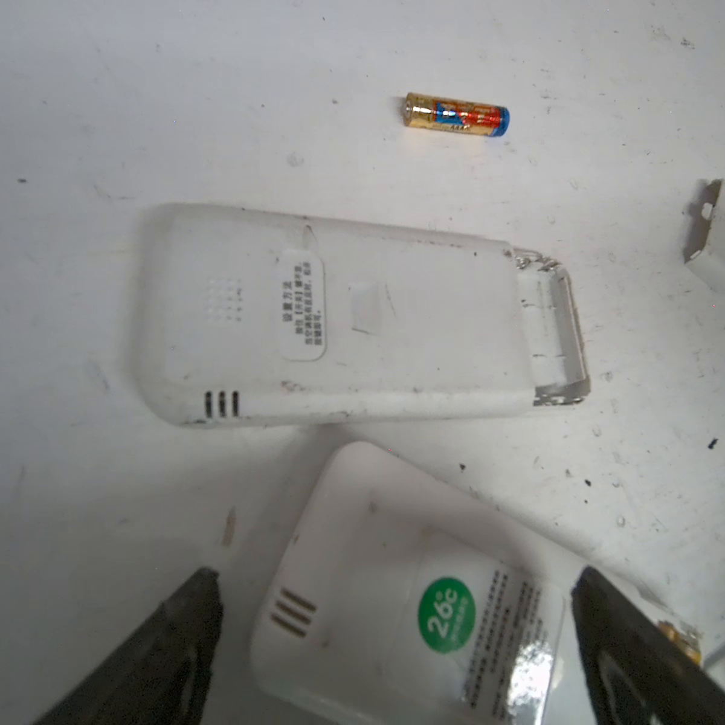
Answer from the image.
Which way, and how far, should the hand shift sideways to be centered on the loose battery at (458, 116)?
right: 1.0 in
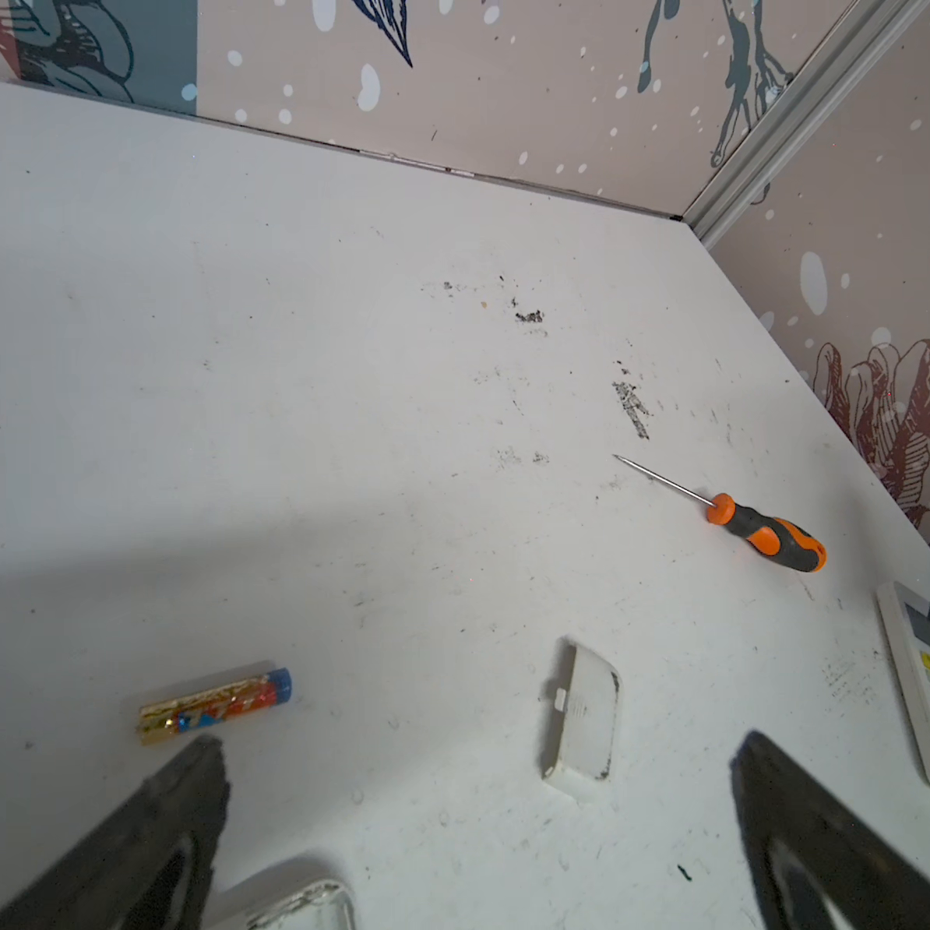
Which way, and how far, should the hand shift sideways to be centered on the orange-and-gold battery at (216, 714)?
left: 3.1 in
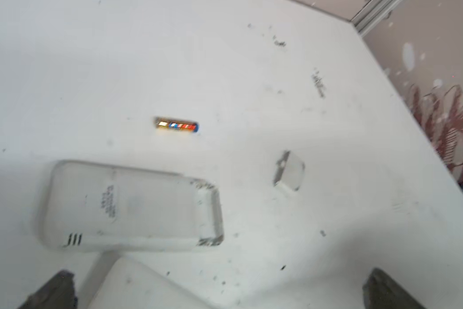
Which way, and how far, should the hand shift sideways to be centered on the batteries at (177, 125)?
left: 1.4 in
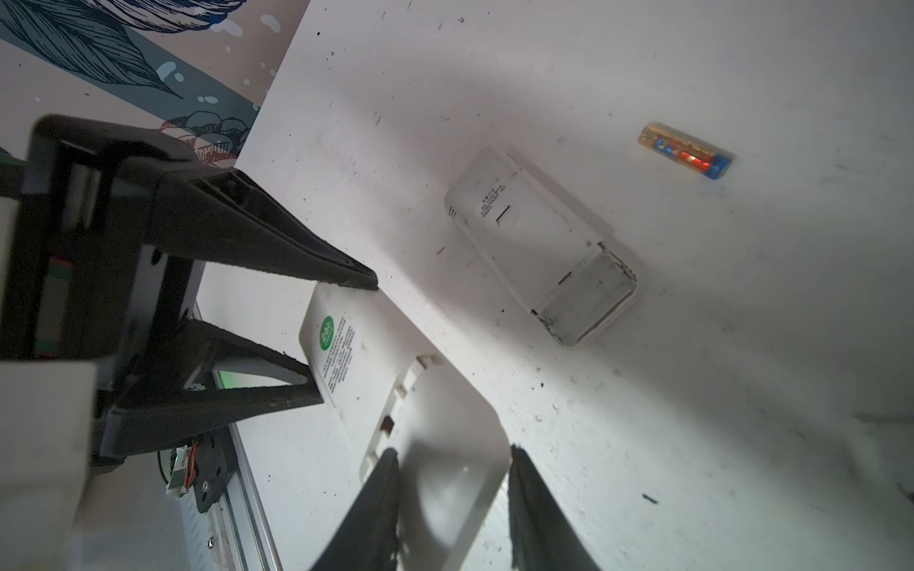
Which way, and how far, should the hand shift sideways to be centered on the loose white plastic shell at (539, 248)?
right: 1.9 in
